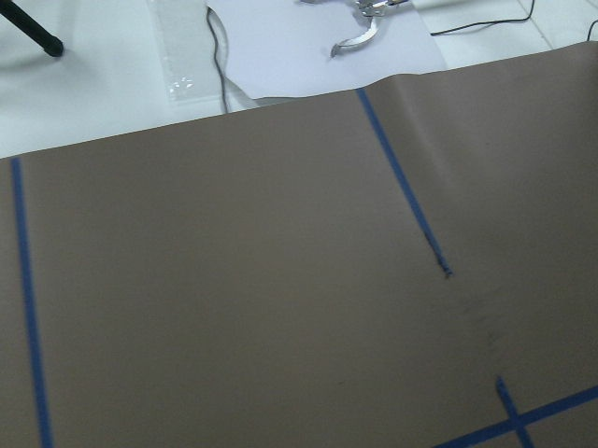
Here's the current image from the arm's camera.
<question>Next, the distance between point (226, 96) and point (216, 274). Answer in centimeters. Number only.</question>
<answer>30.9</answer>
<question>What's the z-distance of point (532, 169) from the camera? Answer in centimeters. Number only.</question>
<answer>51.3</answer>
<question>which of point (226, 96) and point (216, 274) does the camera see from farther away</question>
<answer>point (226, 96)</answer>
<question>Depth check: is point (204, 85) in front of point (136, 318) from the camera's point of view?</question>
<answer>no</answer>
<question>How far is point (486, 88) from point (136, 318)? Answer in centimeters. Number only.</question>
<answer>49.7</answer>
